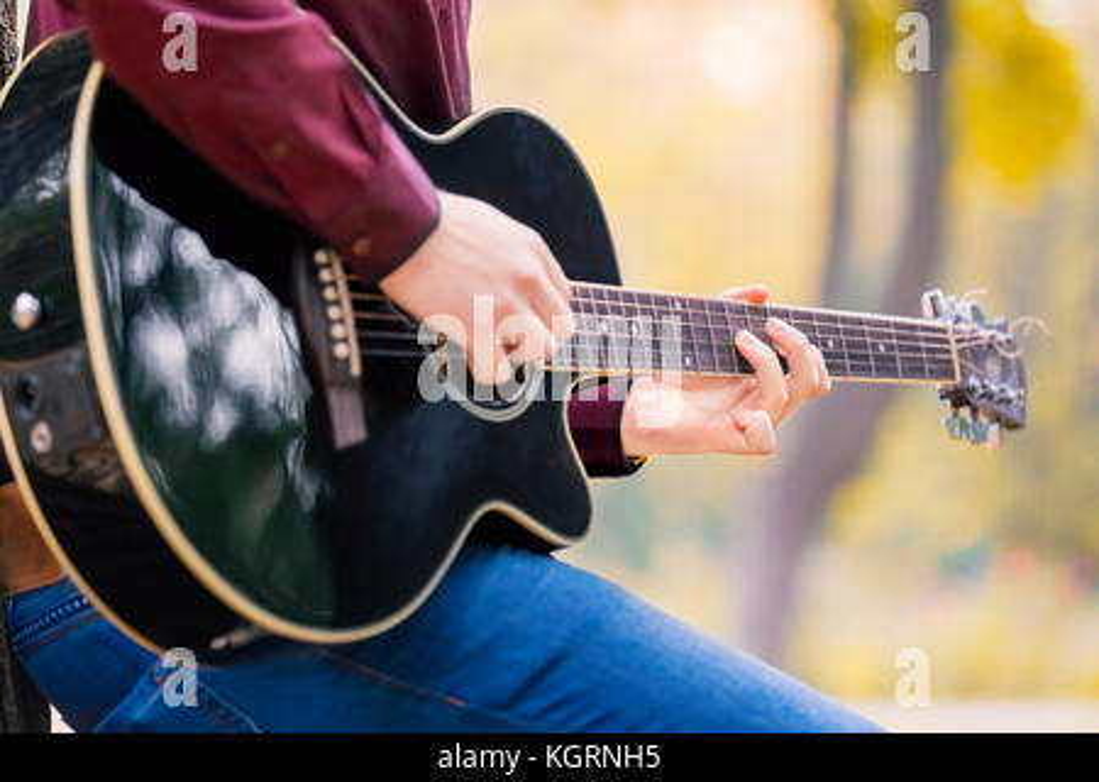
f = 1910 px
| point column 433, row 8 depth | 5.5 ft |
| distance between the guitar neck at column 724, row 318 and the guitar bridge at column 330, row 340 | 1.7 ft |
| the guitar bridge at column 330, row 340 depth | 4.9 ft |
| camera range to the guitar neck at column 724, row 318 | 6.3 ft |
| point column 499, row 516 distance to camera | 5.4 ft |
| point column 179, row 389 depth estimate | 4.7 ft |
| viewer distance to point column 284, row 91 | 4.7 ft |
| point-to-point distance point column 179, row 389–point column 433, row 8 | 1.5 ft |
